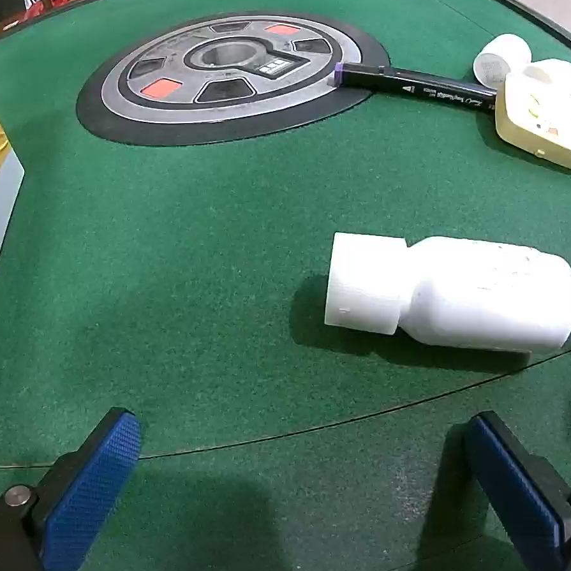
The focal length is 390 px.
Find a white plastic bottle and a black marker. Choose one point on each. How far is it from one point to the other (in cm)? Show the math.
White plastic bottle: pixel (452, 291), depth ≈ 10.6 cm
Black marker: pixel (381, 78), depth ≈ 21.0 cm
Difference in the image plane ≈ 13.3 cm
Depth difference = 21.0 - 10.6 = 10.4 cm
Total distance = √(difference in the image plane² + depth difference²) = √(13.3² + 10.4²) = 16.9 cm
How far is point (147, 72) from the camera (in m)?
0.240
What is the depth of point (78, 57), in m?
0.284
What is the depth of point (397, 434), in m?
0.115
